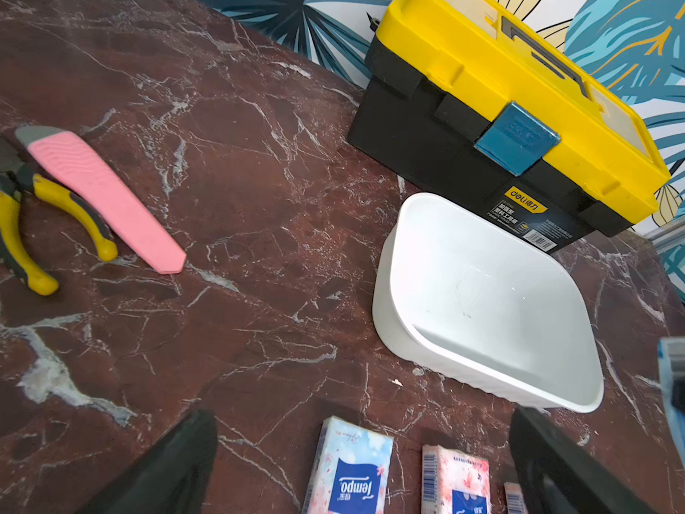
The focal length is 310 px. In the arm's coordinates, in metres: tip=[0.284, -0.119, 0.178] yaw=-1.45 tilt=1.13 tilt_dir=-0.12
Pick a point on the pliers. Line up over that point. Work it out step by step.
Pliers: pixel (11, 179)
Where the gripper would land: (253, 450)
Error right in the image ~ -0.205 m
Error up in the image ~ 0.154 m
Image right, in the arm's axes = (cos(yaw), sin(yaw)) = (cos(-1.45), sin(-1.45)) = (0.121, -0.993)
Image up, in the arm's axes = (-sin(yaw), cos(yaw)) = (0.993, 0.121)
Move = error right * image right + error up * image up = -0.205 * (0.121, -0.993) + 0.154 * (0.993, 0.121) = (0.128, 0.222) m
New position = tip + move = (0.284, -0.119) + (0.128, 0.222) = (0.412, 0.103) m
Distance to move = sqrt(0.128**2 + 0.222**2) = 0.256 m
Lined up before the move (within 0.02 m)? 0.256 >= 0.02, so no
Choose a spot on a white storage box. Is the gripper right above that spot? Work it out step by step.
White storage box: pixel (479, 308)
Where the gripper would land: (253, 450)
Error right in the image ~ 0.231 m
Error up in the image ~ 0.138 m
Image right, in the arm's axes = (cos(yaw), sin(yaw)) = (cos(-1.45), sin(-1.45)) = (0.121, -0.993)
Image up, in the arm's axes = (-sin(yaw), cos(yaw)) = (0.993, 0.121)
Move = error right * image right + error up * image up = 0.231 * (0.121, -0.993) + 0.138 * (0.993, 0.121) = (0.165, -0.213) m
New position = tip + move = (0.284, -0.119) + (0.165, -0.213) = (0.449, -0.332) m
Distance to move = sqrt(0.165**2 + (-0.213)**2) = 0.269 m
Lined up (within 0.02 m)? 0.269 >= 0.02, so no
